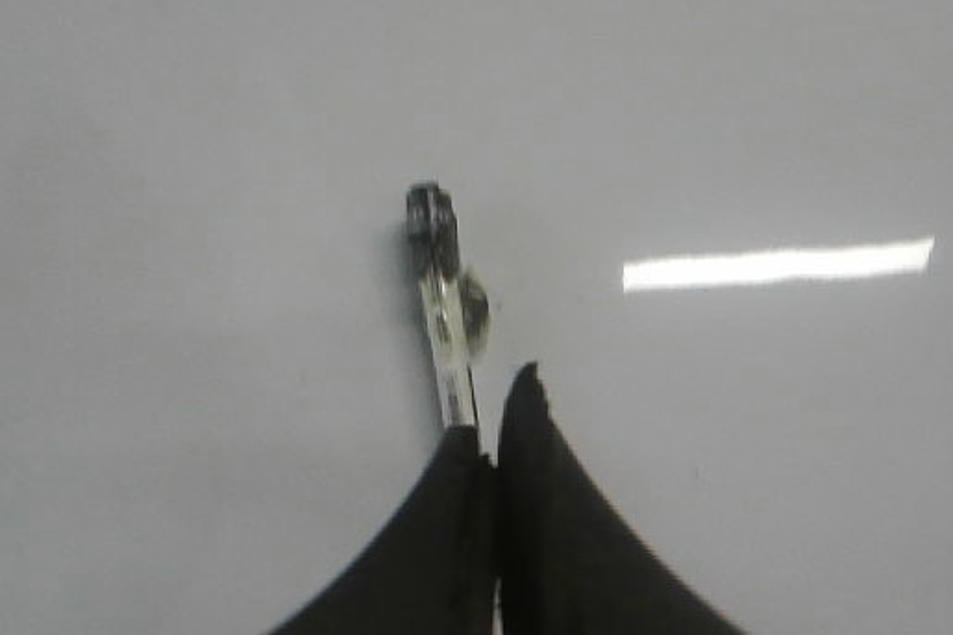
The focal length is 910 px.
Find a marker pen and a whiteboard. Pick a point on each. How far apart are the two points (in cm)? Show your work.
Marker pen: at (446, 308), depth ≈ 38.1 cm
Whiteboard: at (171, 119), depth ≈ 41.5 cm
Offset across the image ≈ 15.3 cm
Depth offset = 41.5 - 38.1 = 3.4 cm
Straight-line distance = √(offset across the image² + depth offset²) = √(15.3² + 3.4²) = 15.7 cm
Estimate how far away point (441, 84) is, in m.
0.41
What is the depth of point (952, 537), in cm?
38.5
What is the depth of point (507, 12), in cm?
40.6
